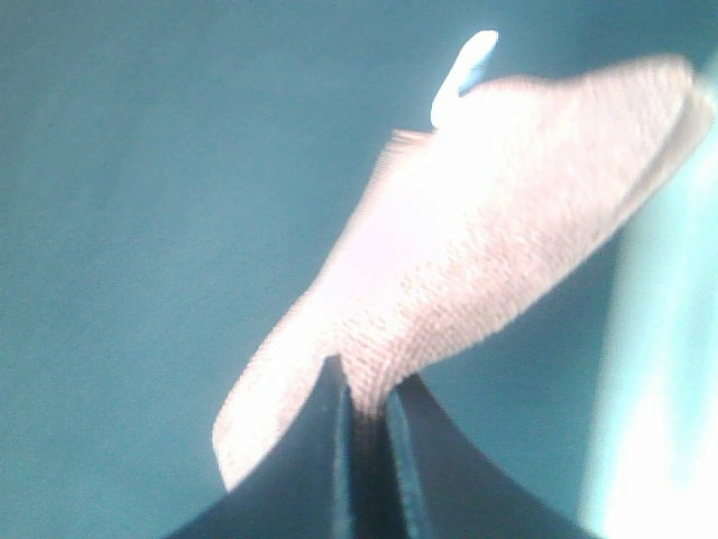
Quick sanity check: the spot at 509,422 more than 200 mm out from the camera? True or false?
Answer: True
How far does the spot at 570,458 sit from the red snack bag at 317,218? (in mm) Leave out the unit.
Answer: Not in view
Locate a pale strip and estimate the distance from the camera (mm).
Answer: 662,393, 382 mm
